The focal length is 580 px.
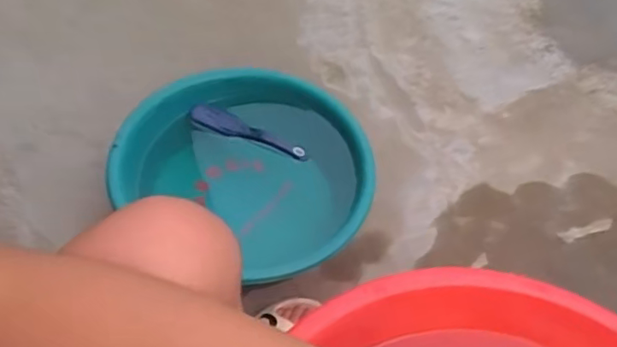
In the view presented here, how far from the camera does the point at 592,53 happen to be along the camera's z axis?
119.1 centimetres

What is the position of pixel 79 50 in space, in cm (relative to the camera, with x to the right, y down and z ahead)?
(-43.9, -23.5, 111.6)

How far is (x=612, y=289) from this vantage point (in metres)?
0.884

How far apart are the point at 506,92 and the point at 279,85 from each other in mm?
477

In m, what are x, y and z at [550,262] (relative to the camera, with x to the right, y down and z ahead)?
(0.373, 0.138, 0.899)

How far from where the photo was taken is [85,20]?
117.2 cm

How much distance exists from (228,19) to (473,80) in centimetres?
52.0

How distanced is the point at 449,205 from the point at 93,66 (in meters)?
0.694

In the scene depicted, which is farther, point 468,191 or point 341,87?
point 341,87

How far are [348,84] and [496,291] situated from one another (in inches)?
21.05

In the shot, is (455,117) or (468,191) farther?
(455,117)

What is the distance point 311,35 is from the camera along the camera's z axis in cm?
114.6

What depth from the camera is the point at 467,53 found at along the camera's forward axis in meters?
1.158

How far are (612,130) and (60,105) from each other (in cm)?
100.2

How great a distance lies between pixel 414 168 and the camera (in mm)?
975

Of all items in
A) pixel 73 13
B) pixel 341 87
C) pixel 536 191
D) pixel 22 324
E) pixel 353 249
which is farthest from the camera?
pixel 73 13

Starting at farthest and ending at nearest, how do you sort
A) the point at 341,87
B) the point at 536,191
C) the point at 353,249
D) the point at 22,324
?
the point at 341,87 → the point at 536,191 → the point at 353,249 → the point at 22,324

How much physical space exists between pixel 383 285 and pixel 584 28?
88.4 centimetres

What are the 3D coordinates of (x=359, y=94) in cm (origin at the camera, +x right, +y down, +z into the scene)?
(9.3, -14.5, 107.0)

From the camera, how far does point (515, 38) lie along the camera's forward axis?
1.192 meters

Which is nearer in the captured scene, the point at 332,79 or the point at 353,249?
the point at 353,249

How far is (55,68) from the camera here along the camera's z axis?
1.077 m

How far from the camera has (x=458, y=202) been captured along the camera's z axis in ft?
3.074
